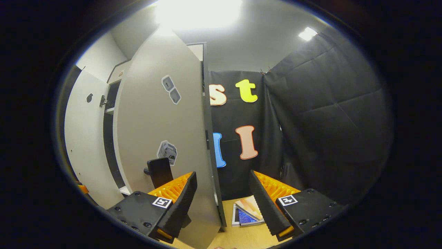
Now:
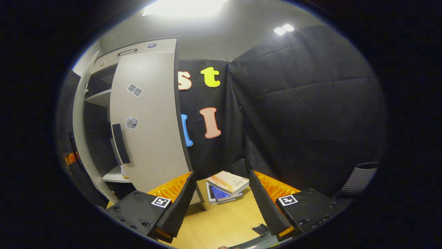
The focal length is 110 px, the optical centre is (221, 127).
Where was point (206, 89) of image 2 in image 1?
[242, 105]
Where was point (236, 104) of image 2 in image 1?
[275, 121]
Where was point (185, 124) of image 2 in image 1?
[219, 143]
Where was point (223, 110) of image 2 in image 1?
[262, 129]
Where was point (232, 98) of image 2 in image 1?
[271, 114]
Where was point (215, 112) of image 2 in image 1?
[253, 131]
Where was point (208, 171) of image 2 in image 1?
[238, 193]
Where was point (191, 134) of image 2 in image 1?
[224, 155]
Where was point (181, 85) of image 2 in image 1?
[215, 100]
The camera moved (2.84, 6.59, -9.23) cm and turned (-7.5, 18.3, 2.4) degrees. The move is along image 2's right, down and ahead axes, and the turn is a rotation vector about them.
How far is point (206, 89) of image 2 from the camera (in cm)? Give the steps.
In image 1: (242, 105)
Lens distortion: too large to triangulate
Depth by eye ≈ 100.3 cm
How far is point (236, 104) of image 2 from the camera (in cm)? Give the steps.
In image 1: (275, 121)
Lens distortion: too large to triangulate
Depth by eye ≈ 112.1 cm
